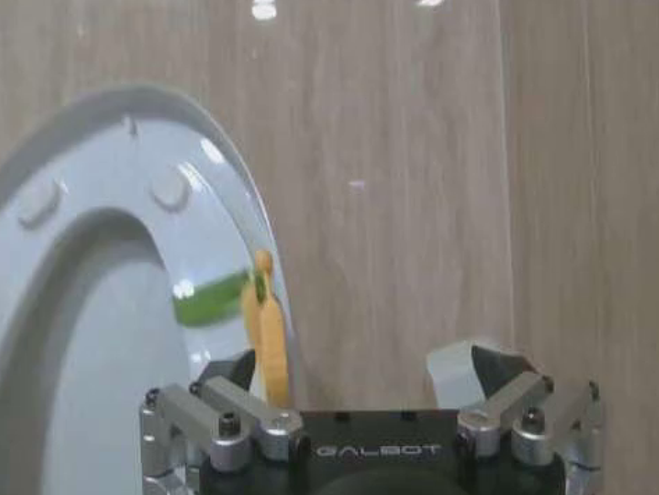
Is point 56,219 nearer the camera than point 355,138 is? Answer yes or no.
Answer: yes
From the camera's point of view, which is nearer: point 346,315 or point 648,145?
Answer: point 648,145
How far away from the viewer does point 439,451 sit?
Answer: 12.6 cm
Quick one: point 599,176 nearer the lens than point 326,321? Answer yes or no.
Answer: yes
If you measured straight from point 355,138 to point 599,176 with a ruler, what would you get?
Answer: 34.7 cm
